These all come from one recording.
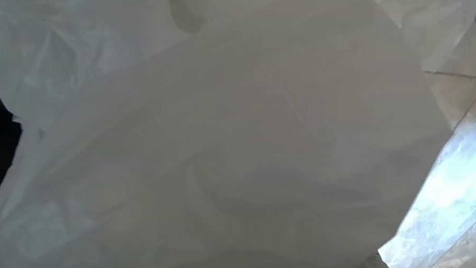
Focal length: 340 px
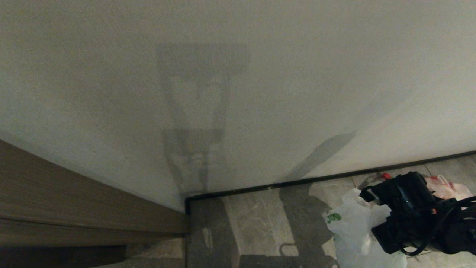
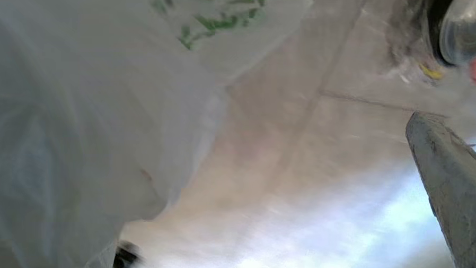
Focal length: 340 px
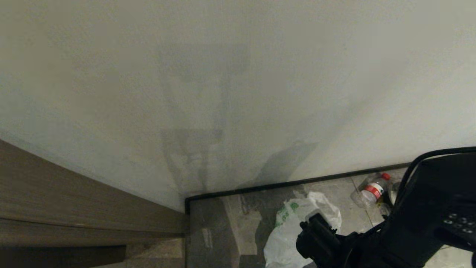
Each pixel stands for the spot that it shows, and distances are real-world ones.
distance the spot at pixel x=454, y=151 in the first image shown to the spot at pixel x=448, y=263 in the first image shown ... 73 cm
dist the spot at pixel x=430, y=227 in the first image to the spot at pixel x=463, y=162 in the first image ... 31 cm
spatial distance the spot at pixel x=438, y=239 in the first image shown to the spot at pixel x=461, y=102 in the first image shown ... 66 cm
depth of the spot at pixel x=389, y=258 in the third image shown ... 120 cm
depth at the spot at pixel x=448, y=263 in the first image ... 131 cm
